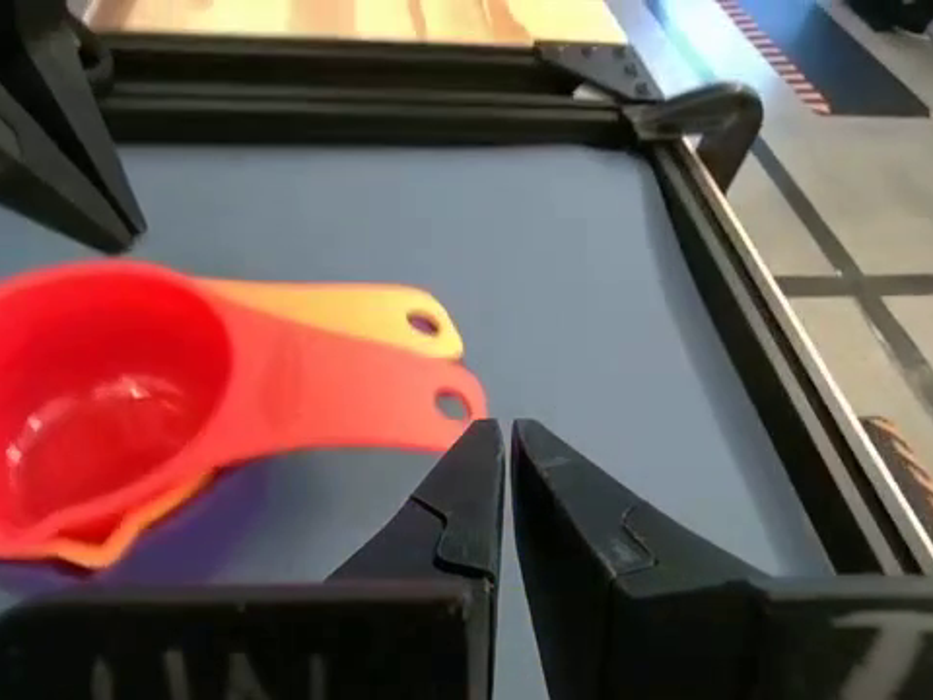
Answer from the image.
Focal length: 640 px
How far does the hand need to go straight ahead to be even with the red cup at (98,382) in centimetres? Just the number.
7.0
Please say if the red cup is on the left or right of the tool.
left
